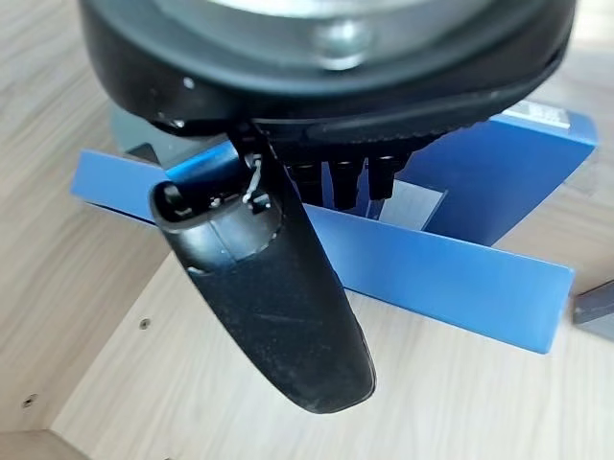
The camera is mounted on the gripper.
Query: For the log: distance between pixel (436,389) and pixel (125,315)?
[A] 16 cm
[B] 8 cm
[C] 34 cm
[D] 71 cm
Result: C
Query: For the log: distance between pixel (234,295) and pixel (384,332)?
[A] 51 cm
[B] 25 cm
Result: B
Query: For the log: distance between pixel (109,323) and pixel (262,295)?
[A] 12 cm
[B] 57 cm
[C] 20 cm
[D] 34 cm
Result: D
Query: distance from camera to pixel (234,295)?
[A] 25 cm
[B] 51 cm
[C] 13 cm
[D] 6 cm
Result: D
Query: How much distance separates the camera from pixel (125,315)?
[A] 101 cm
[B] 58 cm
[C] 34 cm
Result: C
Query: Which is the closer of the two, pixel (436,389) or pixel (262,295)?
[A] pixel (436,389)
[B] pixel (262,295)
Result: B
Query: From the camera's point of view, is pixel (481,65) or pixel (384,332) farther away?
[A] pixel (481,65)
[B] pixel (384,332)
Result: B
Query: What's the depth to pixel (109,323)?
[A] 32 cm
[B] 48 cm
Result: A
